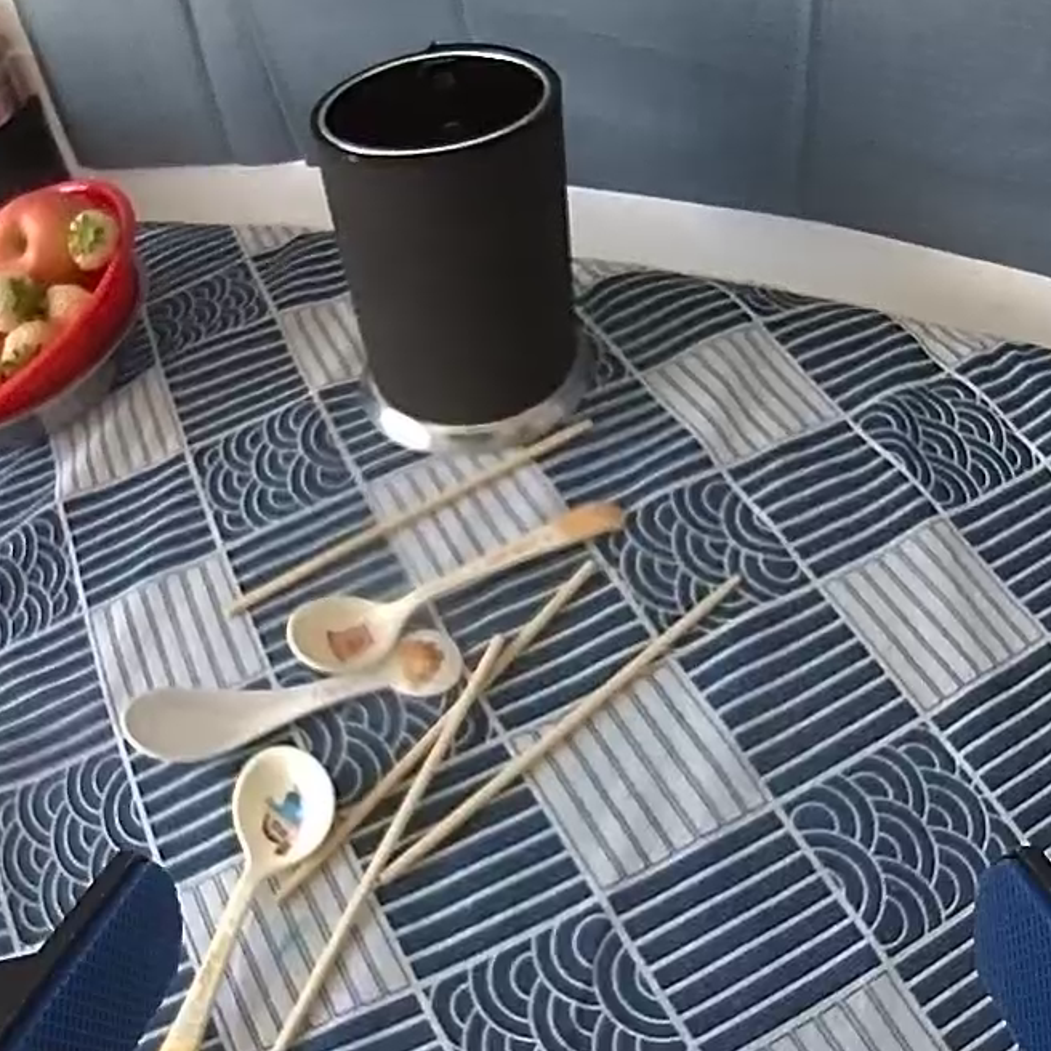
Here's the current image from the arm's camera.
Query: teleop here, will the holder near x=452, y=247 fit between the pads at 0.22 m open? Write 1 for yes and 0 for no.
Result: 1
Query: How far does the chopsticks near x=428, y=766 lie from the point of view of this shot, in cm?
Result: 36.6 cm
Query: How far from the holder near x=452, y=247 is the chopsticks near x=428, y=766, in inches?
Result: 8.3 in
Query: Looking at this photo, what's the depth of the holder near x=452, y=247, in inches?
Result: 15.4 in
